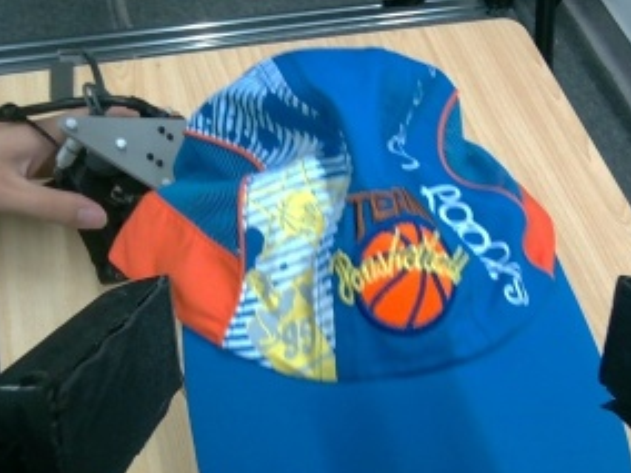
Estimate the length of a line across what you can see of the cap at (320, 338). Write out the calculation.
Real span ≈ 14.3 cm
Edge pixels: (187, 386), (554, 256)
Span in pixels = sqrt((554 - 187)^2 + (386 - 256)^2) = 389 px
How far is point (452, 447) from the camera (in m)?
0.144
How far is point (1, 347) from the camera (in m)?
0.357
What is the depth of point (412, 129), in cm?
19.8
